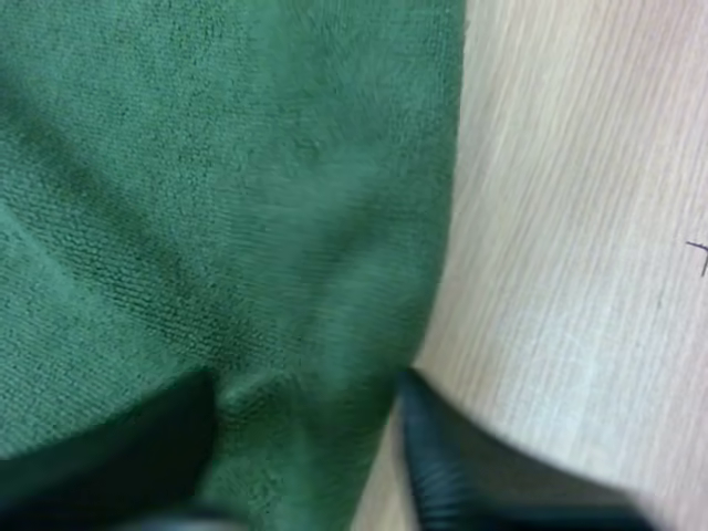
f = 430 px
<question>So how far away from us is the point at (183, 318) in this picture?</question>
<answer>From where the picture was taken, the point at (183, 318) is about 0.151m away.</answer>
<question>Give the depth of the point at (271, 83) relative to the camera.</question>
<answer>The estimated depth of the point at (271, 83) from the camera is 0.157m.</answer>
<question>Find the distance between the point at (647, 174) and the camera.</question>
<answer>In camera coordinates, the point at (647, 174) has a depth of 0.145m.</answer>
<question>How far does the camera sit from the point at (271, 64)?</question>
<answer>Along the camera's viewing axis, the point at (271, 64) is 0.158m out.</answer>
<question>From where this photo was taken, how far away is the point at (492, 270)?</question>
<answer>Along the camera's viewing axis, the point at (492, 270) is 0.150m out.</answer>
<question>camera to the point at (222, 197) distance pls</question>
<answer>The picture puts the point at (222, 197) at a depth of 0.154m.</answer>
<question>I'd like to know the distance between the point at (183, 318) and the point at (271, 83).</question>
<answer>From the point at (183, 318) to the point at (271, 83) it is 0.091m.</answer>
